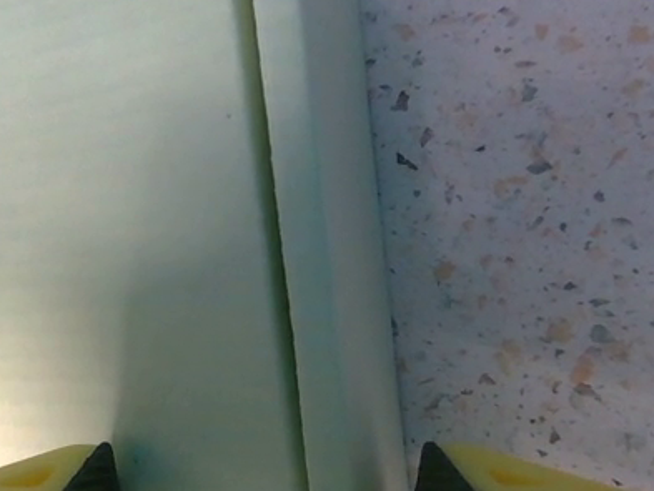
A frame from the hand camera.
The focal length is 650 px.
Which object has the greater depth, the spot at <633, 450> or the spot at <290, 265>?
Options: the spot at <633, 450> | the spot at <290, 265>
the spot at <633, 450>
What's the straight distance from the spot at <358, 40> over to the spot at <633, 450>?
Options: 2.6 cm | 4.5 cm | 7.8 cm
7.8 cm
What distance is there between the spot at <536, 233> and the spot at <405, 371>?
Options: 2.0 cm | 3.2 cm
3.2 cm
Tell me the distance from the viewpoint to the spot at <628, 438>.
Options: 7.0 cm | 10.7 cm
10.7 cm
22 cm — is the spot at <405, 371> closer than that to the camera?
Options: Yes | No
Yes
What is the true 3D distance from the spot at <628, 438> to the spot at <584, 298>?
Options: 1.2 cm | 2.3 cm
2.3 cm
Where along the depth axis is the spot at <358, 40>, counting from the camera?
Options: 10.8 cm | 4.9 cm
10.8 cm
